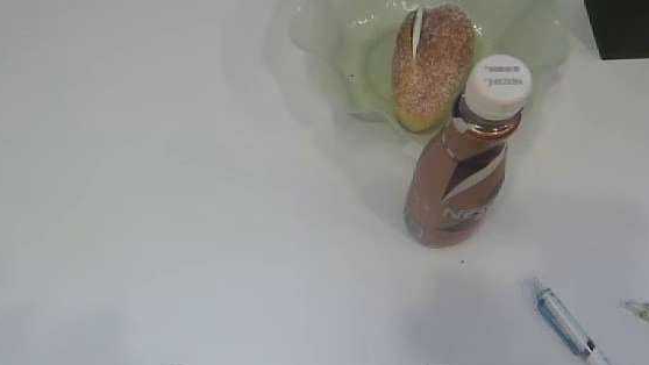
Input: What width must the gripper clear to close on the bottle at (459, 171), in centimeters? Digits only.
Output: 4.8
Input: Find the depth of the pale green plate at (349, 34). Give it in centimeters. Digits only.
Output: 51.3
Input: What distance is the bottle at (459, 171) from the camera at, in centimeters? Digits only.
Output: 34.8
